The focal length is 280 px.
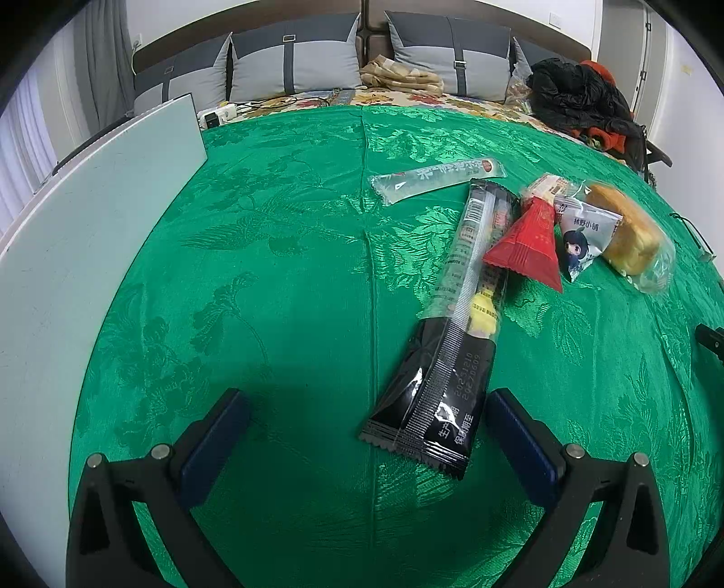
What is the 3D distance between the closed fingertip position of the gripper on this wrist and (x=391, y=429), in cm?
3.7

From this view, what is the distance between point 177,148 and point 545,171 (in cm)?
43.0

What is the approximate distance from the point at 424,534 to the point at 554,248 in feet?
0.511

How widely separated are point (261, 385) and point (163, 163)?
0.832 feet

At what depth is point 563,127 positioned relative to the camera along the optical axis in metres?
0.723

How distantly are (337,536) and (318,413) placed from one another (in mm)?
53

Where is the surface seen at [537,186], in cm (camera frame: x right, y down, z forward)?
(15.8, -11.5, 20.3)

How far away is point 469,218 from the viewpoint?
16.5cm

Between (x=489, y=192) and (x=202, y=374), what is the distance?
0.222 meters

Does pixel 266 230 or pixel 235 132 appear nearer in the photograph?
pixel 266 230

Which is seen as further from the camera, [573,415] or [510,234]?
[510,234]

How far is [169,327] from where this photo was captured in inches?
5.29

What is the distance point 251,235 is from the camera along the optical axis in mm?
179

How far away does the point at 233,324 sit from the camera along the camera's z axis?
5.33 inches

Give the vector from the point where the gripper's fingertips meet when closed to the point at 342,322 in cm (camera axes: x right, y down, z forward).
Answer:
(-1.1, -2.9, 0.5)

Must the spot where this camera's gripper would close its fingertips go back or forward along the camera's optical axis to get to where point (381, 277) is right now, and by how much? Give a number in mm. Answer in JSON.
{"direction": "forward", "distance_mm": 22}

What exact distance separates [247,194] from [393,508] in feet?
0.810

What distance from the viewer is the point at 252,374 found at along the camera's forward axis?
0.119m

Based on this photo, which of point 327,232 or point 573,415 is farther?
point 327,232

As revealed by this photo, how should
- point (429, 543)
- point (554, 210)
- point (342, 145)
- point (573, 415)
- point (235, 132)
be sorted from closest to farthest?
point (429, 543)
point (573, 415)
point (554, 210)
point (342, 145)
point (235, 132)

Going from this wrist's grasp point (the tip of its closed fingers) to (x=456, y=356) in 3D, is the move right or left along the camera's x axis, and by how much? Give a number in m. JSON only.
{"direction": "right", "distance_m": 0.038}

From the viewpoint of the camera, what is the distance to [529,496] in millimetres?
62

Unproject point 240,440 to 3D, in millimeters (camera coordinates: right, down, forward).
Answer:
(-53, 55, 101)

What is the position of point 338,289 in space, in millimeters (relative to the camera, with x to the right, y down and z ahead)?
(-14, -11, 148)

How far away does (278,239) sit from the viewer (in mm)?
174

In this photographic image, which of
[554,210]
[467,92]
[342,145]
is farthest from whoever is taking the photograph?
[467,92]

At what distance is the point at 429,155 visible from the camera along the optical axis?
0.256 metres
